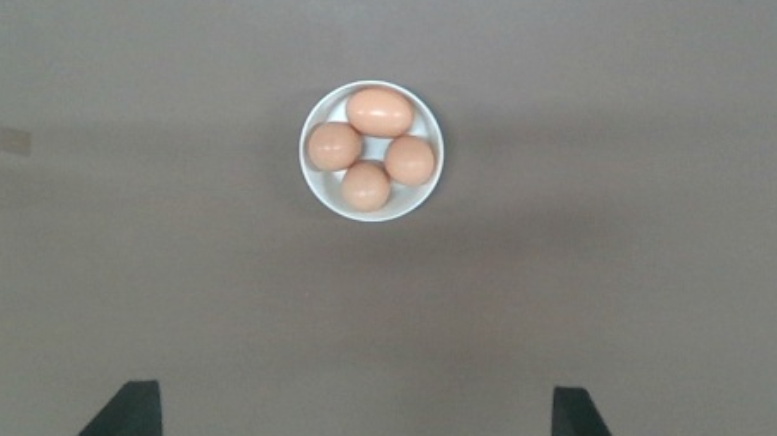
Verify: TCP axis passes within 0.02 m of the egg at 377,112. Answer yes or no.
No
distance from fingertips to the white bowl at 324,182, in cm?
That's about 41.2 cm.
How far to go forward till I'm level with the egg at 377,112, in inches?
15.5 in from the fingertips.
